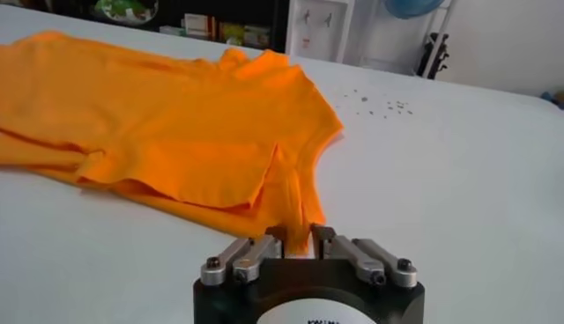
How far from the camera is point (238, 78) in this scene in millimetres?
459

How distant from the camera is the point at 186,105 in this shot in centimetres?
37.8

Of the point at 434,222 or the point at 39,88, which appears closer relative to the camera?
the point at 434,222

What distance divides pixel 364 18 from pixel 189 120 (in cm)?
162.6

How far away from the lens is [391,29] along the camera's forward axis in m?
1.67

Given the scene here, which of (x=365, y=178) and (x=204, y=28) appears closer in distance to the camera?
(x=365, y=178)

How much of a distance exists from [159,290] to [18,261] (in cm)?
9.7

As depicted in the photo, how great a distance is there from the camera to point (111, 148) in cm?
28.7

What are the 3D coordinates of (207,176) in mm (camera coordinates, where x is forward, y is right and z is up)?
(273, -74, -13)

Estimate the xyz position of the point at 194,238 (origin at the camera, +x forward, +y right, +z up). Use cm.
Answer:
(22.0, -7.0, -5.7)

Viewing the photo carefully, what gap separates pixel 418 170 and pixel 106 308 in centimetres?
30.3

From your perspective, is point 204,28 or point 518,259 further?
point 204,28

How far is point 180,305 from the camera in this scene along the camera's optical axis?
179 mm

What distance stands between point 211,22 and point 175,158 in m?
1.73

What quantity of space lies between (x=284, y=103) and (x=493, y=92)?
1.342 ft

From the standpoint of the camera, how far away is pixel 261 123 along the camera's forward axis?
36.0 centimetres

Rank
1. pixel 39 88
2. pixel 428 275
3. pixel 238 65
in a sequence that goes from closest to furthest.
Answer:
pixel 428 275 → pixel 39 88 → pixel 238 65

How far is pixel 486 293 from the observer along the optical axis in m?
0.21

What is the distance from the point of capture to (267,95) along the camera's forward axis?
0.42m

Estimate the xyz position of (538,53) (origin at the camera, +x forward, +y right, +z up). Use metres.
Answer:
(1.609, 1.423, 0.617)

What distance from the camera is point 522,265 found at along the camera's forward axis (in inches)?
9.04

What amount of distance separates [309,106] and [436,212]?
0.689 feet

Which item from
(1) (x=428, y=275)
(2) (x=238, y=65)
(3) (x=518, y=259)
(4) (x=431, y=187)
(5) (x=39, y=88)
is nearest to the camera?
(1) (x=428, y=275)
